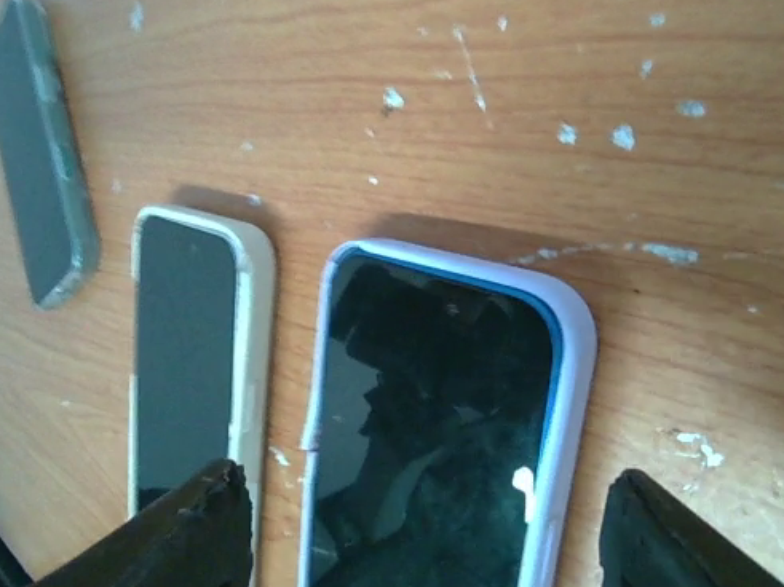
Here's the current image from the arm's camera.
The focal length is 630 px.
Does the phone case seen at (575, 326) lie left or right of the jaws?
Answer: right
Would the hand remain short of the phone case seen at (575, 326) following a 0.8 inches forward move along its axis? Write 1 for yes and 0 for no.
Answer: 1
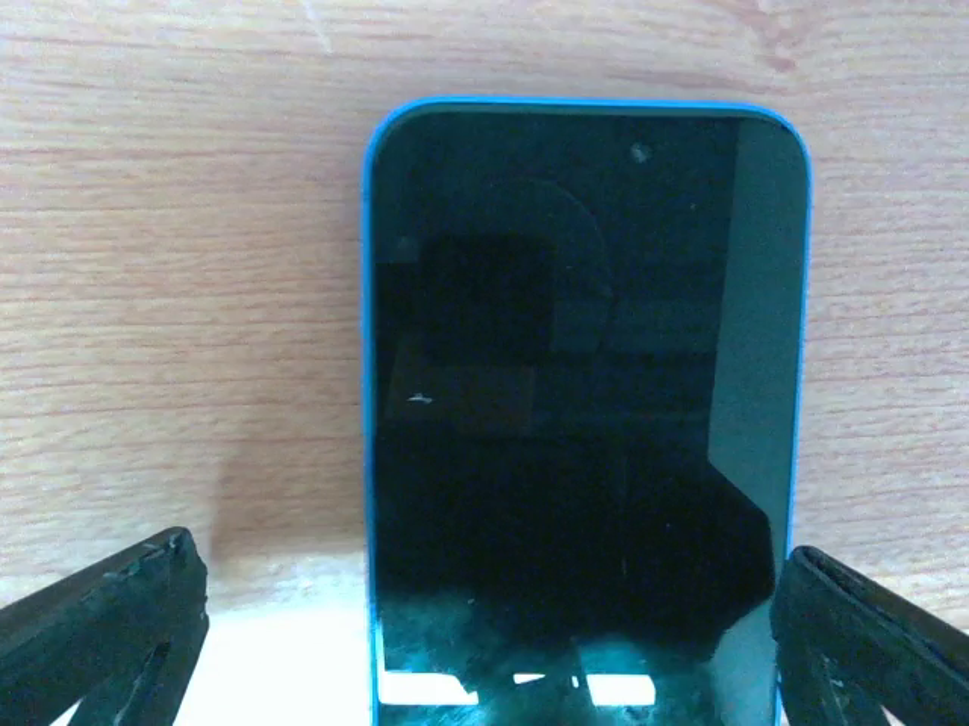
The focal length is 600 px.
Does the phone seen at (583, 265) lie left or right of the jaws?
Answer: right
